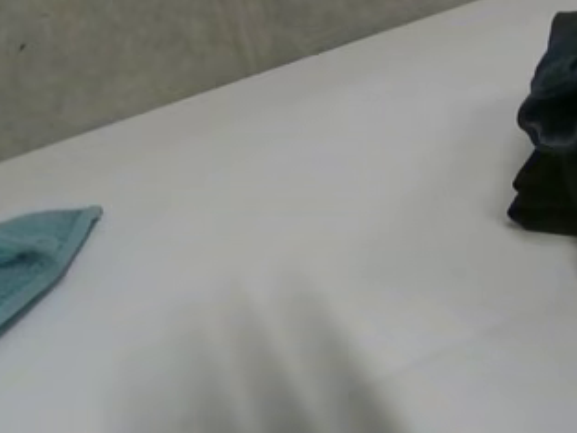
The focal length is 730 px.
Prompt: What's the range from the camera to pixel [4, 48]? (Unit: centimetres) Number only.
Response: 70.5

Prompt: How far are pixel [483, 251] and pixel [572, 362] from each other? (Unit: centimetres) Number only.
Response: 8.6

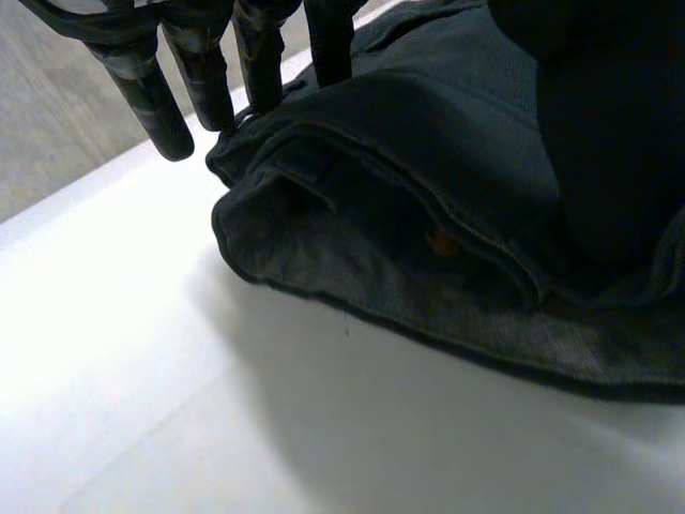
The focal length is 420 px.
Prompt: What's the range from the camera to pixel [285, 57]? (Unit: centimetres) Number only.
Response: 68.2

Prompt: How far are pixel [145, 213] and pixel [70, 106] from each other? (Unit: centimetres) Number only.
Response: 34.3

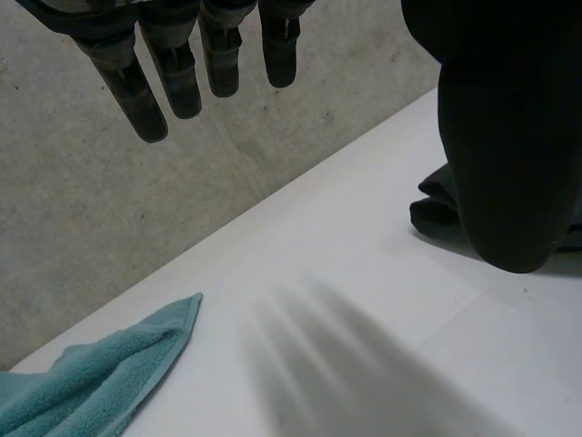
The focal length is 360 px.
Prompt: What's the range from the camera to pixel [441, 256]? (Unit: centimetres) Number only.
Response: 27.7

Prompt: How far are pixel [38, 92] and pixel [312, 280] from each other? (Unit: centimetres) Number only.
Response: 55.7

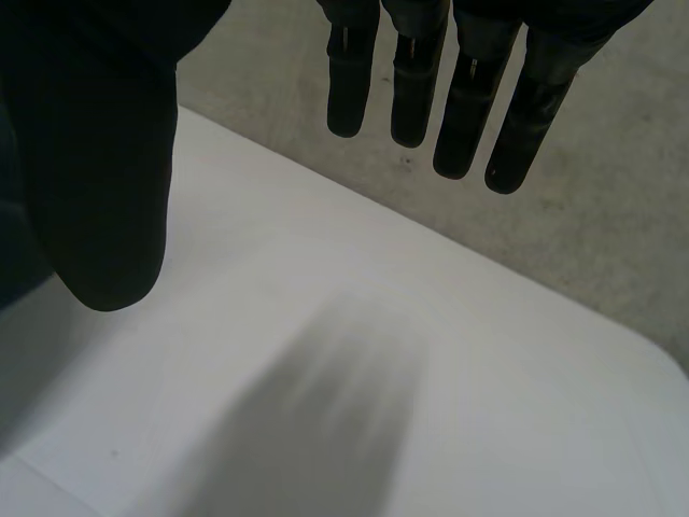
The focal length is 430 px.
Prompt: What's the range from the camera to pixel [100, 455]? (Unit: centimetres) Number only.
Response: 19.0

Prompt: How far are pixel [467, 421] and pixel [100, 455] from each other? (Unit: centimetres) Number only.
Response: 22.7

